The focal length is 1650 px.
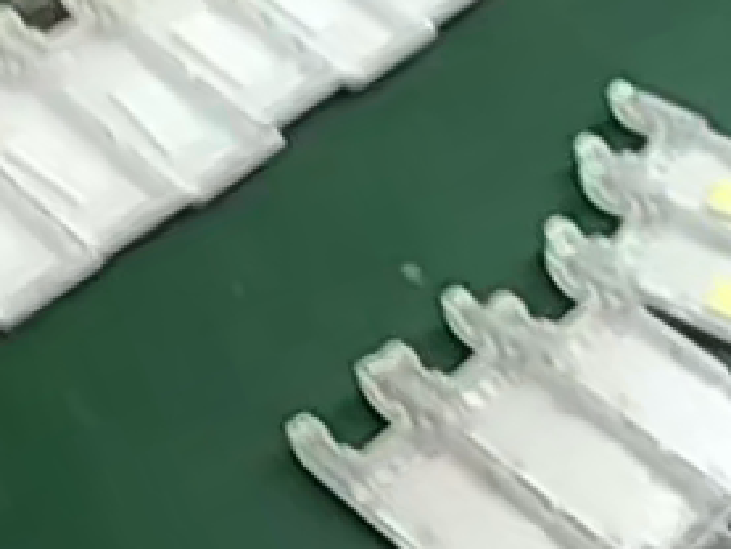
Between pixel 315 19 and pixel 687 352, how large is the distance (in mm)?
181

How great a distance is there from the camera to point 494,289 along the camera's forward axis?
0.524 meters

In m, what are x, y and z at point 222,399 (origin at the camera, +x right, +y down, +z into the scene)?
(-0.043, 0.038, 0.495)

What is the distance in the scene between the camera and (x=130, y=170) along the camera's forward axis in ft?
1.771

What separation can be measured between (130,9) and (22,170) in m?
0.083

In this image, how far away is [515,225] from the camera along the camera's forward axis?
1.791 feet

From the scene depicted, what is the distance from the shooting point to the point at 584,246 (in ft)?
1.763

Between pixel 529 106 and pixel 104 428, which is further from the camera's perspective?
pixel 529 106

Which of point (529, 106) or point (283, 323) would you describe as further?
point (529, 106)

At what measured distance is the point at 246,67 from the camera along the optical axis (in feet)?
1.883

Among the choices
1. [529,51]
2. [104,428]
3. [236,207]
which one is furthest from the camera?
[529,51]

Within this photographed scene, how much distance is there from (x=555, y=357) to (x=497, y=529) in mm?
64

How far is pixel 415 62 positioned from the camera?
594mm

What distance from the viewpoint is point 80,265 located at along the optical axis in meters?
0.511

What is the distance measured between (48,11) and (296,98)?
0.099 meters

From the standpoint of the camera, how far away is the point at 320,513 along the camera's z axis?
479mm

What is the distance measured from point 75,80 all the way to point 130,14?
3.6 centimetres

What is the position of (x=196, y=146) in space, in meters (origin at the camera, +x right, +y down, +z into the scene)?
(-0.056, -0.043, 0.549)

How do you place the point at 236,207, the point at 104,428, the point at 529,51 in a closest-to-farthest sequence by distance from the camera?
the point at 104,428 < the point at 236,207 < the point at 529,51

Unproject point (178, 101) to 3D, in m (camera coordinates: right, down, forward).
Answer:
(-0.064, -0.059, 0.561)

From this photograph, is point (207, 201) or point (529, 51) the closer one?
point (207, 201)

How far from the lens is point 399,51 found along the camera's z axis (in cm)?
59.0

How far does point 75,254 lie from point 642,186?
0.190m
